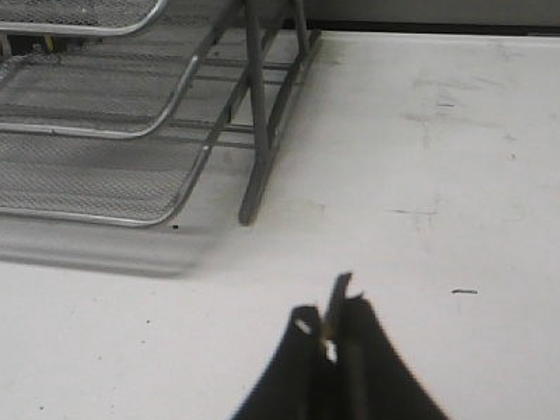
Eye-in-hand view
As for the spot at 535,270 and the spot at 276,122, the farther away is the spot at 276,122.
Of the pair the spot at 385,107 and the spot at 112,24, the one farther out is the spot at 385,107.
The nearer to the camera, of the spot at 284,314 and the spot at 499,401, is the spot at 499,401.
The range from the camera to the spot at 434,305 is 0.416 meters.
